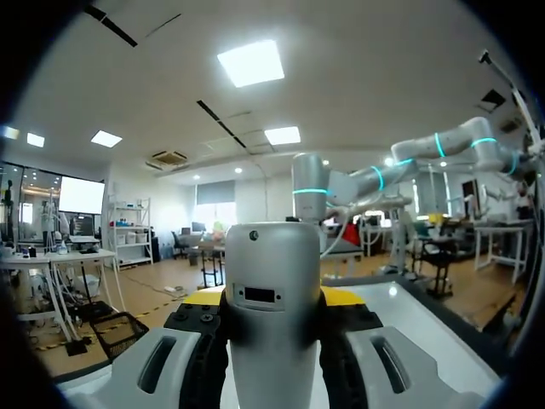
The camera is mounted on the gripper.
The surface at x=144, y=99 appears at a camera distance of 61.5 in.
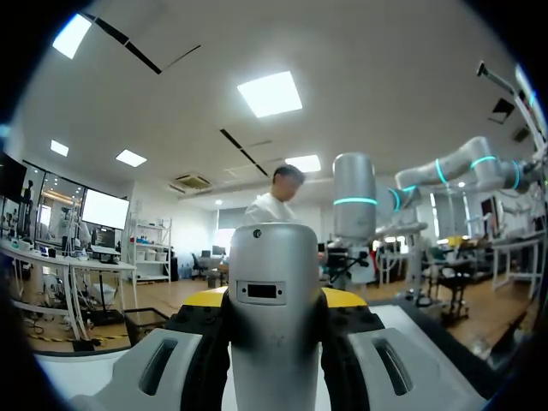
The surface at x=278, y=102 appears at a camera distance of 71.2 in.
